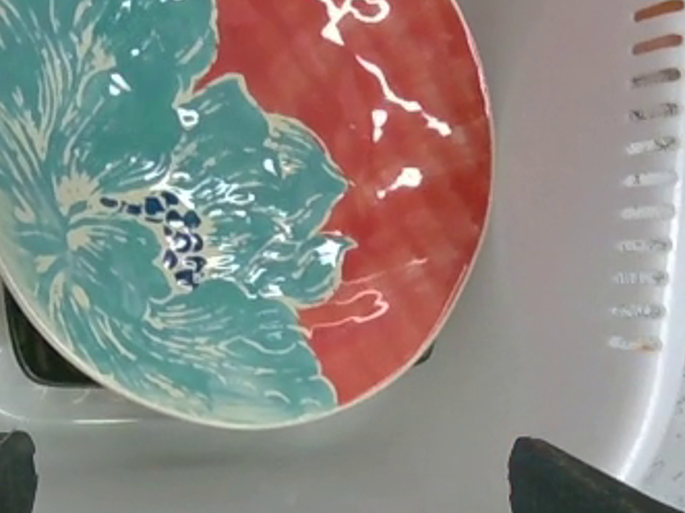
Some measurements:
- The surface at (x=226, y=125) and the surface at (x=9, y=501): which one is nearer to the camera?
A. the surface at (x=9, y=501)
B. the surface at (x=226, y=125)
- A
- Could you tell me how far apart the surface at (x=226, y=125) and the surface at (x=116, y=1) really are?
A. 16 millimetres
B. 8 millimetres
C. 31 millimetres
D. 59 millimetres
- D
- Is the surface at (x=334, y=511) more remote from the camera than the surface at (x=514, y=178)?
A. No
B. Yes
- A
